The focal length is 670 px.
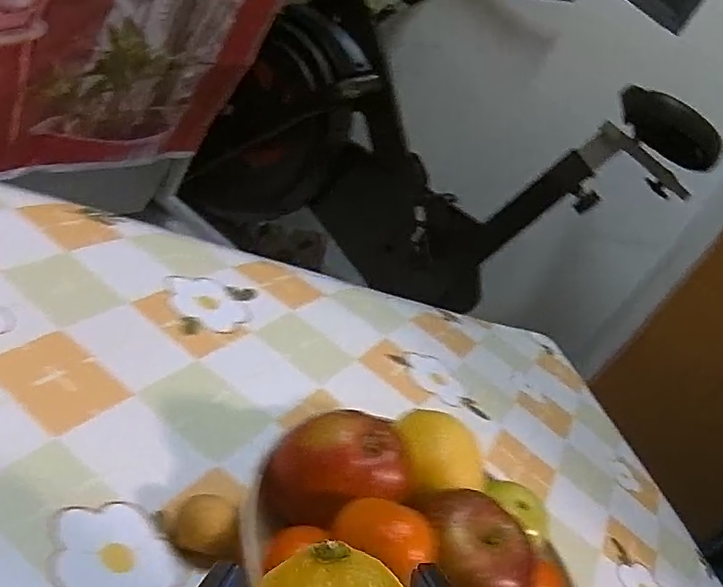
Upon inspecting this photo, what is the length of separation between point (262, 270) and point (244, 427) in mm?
170

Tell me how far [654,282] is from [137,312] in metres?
1.265

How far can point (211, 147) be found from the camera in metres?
1.412

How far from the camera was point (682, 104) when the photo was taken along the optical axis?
3.173 feet

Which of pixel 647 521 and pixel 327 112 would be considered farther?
pixel 327 112

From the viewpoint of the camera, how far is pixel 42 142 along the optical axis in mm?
948

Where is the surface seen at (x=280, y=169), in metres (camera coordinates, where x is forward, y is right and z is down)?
(1.378, -0.165, -0.261)

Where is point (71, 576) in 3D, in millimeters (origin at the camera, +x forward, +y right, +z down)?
(212, -107, 101)

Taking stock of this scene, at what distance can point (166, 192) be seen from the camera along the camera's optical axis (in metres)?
1.345

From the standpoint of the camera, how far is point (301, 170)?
1.360m

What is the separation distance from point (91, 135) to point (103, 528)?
949 mm

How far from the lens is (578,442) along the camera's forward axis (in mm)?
531

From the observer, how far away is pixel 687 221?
4.329ft

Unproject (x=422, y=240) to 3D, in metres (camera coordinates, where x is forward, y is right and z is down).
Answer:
(1.260, 0.115, -0.102)

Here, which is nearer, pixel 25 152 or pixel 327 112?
pixel 25 152

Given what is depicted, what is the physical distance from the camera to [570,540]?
16.05 inches

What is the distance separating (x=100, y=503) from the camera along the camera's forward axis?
24.7 cm

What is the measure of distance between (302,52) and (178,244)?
0.952m

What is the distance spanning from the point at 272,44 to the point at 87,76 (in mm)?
467

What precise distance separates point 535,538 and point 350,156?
43.29 inches

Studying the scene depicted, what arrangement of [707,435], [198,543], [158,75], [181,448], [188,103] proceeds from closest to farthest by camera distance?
[198,543] < [181,448] < [707,435] < [158,75] < [188,103]

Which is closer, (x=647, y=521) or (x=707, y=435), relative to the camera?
(x=647, y=521)

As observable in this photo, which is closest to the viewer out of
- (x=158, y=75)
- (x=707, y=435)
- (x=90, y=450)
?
(x=90, y=450)
